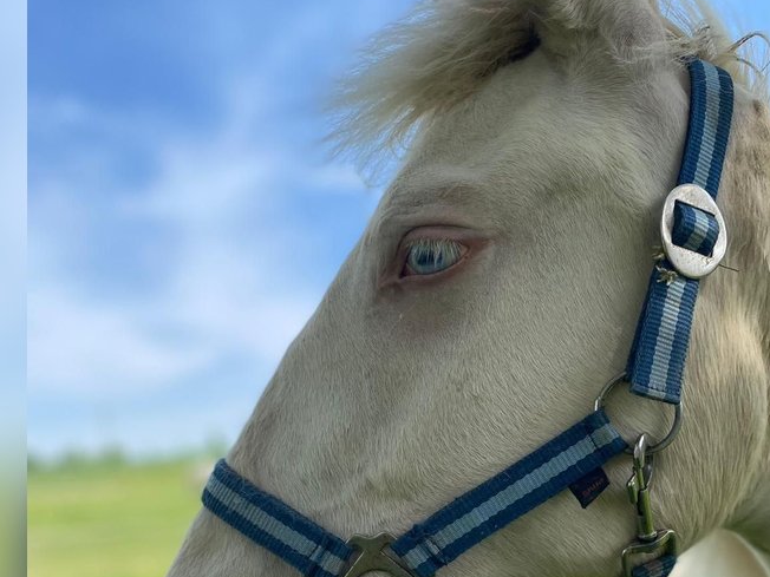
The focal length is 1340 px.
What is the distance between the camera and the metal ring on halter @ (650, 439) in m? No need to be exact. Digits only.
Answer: 0.72
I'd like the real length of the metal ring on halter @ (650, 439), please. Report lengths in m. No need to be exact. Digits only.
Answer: 0.05
